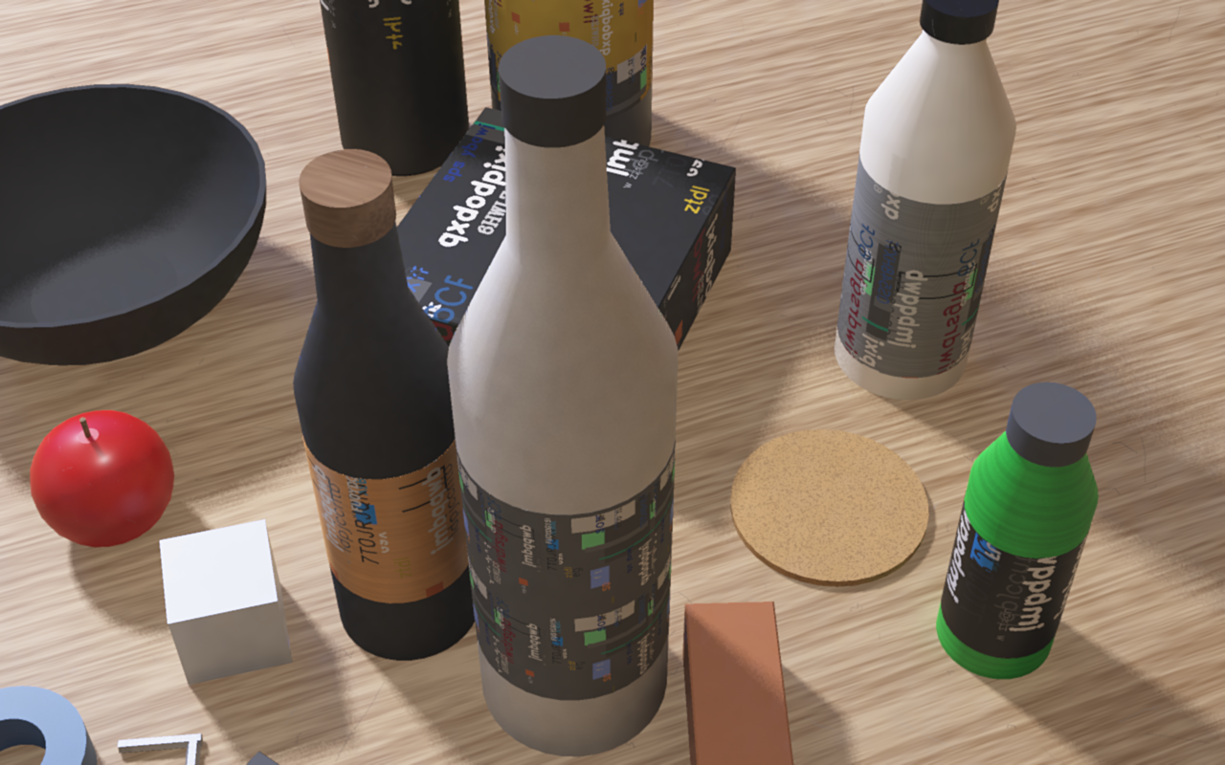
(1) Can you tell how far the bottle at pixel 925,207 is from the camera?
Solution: About 705 mm.
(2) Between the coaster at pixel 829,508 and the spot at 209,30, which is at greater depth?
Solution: The spot at 209,30.
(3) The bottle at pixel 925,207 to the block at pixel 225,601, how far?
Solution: About 331 mm.
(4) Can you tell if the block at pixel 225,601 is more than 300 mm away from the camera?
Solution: Yep.
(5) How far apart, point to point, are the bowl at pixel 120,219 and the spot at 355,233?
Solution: About 376 mm.
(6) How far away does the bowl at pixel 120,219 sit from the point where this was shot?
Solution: About 872 mm.
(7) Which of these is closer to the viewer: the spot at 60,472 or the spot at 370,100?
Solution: The spot at 60,472.
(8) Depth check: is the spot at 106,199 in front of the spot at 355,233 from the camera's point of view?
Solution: Nope.
